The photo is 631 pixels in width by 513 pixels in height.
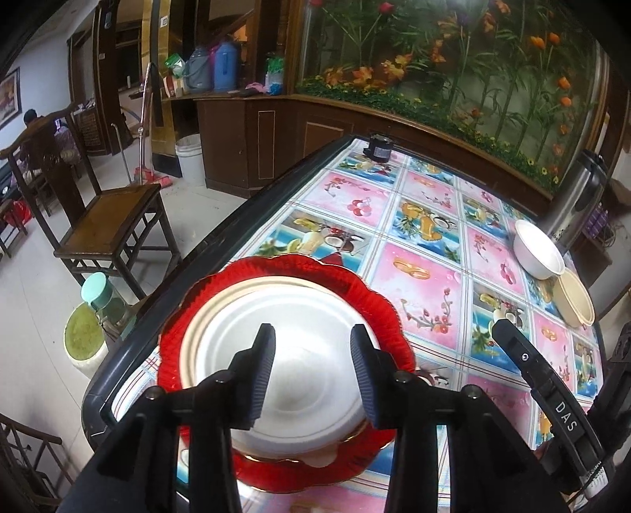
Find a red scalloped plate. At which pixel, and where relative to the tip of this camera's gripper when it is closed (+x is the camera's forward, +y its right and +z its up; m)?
(275, 265), offset (0.094, -0.034, 0.036)

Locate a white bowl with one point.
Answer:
[538,248]

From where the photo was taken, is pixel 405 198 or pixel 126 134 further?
pixel 126 134

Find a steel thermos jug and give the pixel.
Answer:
[575, 197]

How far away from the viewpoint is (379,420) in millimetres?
66

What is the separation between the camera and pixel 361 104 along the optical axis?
105.6cm

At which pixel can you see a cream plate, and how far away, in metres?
(233, 294), 0.190 metres

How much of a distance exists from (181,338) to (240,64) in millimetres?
1629

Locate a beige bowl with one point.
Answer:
(574, 299)

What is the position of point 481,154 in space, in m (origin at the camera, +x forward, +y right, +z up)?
(0.923, 0.866, 0.578)

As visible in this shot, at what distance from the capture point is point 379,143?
489 millimetres

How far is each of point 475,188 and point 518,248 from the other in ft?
0.83

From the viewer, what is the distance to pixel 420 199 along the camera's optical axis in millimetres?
426

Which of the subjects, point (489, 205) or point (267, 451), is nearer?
point (267, 451)

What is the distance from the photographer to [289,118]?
123.2 cm

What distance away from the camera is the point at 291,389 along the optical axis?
0.588 feet

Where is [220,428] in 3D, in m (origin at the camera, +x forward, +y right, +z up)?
(0.053, -0.026, -0.044)

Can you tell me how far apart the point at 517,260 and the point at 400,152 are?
410 millimetres

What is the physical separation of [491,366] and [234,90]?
5.405 ft

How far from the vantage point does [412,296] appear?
272mm

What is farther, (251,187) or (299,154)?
(251,187)

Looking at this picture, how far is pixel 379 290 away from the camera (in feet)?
0.90

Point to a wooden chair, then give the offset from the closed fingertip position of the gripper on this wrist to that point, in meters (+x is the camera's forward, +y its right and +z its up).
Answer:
(106, 220), offset (0.535, -0.787, 0.213)
